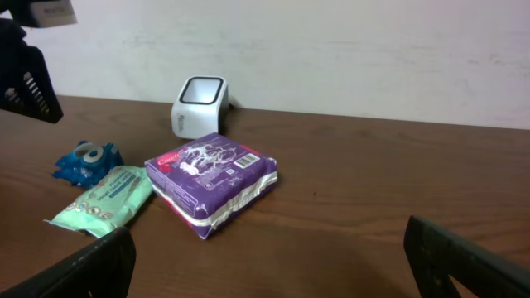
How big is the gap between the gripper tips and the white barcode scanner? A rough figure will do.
401 mm.
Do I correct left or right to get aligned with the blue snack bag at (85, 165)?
Left.
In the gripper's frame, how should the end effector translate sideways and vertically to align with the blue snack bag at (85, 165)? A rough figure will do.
229 mm to the left, then 91 mm down.
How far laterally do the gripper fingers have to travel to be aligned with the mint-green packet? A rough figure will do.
182 mm to the left.
